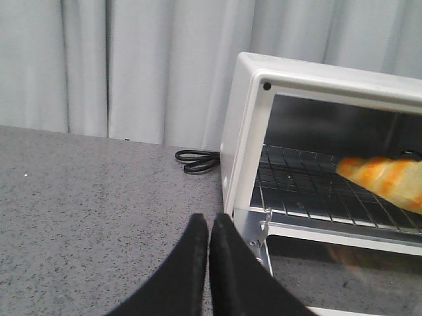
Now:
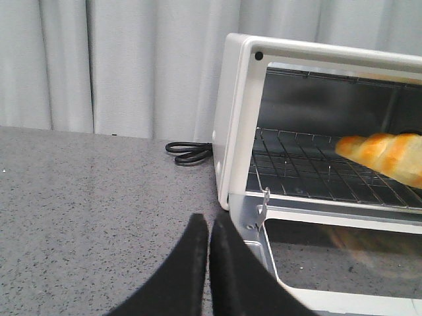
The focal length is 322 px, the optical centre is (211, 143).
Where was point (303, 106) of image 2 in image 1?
[309, 121]
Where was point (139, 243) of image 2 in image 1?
[150, 252]
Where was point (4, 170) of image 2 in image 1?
[25, 174]
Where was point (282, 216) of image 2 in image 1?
[283, 232]
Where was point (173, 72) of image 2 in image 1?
[185, 82]
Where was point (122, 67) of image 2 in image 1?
[136, 76]
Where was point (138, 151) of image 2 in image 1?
[149, 157]
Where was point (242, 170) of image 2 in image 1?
[248, 186]
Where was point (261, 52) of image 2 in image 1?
[269, 83]
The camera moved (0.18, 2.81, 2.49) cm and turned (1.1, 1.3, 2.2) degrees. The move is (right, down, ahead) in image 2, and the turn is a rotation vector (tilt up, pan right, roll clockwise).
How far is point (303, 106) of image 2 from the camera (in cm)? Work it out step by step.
Match in image 1: (309, 121)
Lens distortion: small
Without the rotation = (309, 121) rotated by (-1.1, -1.3, -2.2) degrees = (300, 124)
Shift in y = 124 − 106 = 18 px
Pixels from centre = 124 − 143 = -19 px
Depth = (focal length × move down − pixels from centre × move ahead) ÷ shift = (322 × 2.81 − (-19) × 2.49) ÷ 18 = (904.82 − (-47.31)) ÷ 18 = 952.13 ÷ 18 = 52.9 cm
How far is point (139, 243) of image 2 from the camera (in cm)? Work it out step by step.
Match in image 1: (150, 252)
Lens distortion: small
Without the rotation = (150, 252) rotated by (-1.1, -1.3, -2.2) degrees = (146, 262)
Shift in y = 262 − 243 = 19 px
Pixels from centre = 262 − 143 = 119 px
Depth = (focal length × move down − pixels from centre × move ahead) ÷ shift = (322 × 2.81 − 119 × 2.49) ÷ 19 = (904.82 − 296.31) ÷ 19 = 608.51 ÷ 19 = 32.0 cm
